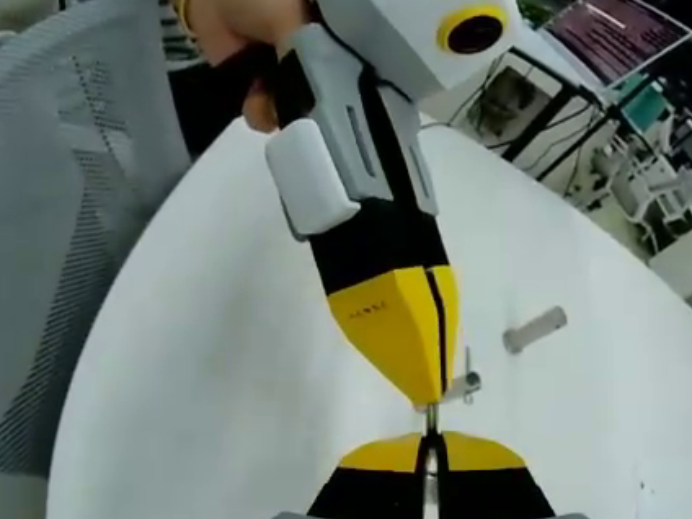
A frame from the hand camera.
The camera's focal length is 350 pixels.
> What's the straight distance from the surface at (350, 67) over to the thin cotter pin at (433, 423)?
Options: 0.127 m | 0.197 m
0.127 m
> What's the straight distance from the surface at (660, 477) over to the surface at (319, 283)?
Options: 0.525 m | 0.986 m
0.525 m
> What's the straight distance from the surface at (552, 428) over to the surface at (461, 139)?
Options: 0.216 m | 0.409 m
0.409 m
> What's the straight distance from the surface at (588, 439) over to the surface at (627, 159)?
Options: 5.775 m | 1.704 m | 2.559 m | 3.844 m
2.559 m
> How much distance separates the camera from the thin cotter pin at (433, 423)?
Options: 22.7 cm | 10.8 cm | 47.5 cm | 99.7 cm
10.8 cm
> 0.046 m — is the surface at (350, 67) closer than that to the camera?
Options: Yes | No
No
